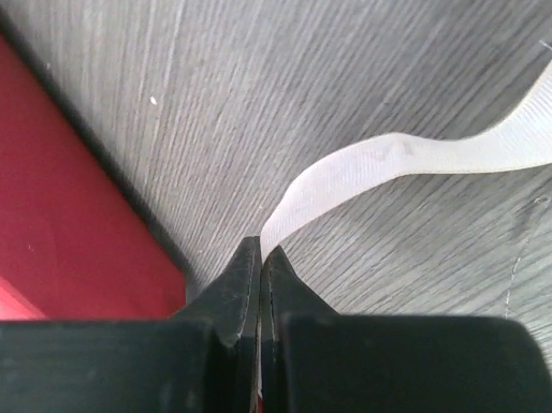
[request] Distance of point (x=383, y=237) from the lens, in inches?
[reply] 6.3 inches
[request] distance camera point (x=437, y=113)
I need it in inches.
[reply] 4.8 inches
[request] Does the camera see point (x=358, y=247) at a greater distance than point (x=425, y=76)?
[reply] yes
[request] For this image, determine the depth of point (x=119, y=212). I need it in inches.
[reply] 9.9 inches
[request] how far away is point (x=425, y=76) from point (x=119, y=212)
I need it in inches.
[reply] 7.7 inches
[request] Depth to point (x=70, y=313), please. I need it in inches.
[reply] 8.2 inches
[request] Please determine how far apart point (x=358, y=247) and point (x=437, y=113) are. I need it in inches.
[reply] 2.6 inches
